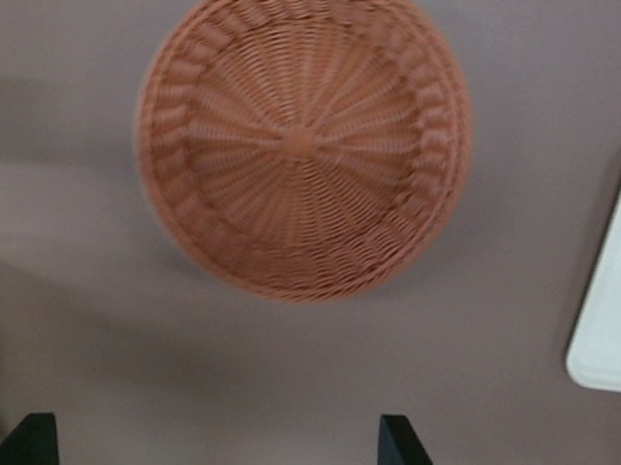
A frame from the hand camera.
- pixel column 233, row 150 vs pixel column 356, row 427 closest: pixel column 233, row 150
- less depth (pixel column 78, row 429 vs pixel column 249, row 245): pixel column 249, row 245
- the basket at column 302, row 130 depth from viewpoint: 522 millimeters
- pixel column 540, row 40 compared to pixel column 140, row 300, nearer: pixel column 540, row 40
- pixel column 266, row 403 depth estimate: 625 millimeters
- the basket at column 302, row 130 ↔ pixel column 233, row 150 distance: 69 millimeters
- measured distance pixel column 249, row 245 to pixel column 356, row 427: 256 millimeters
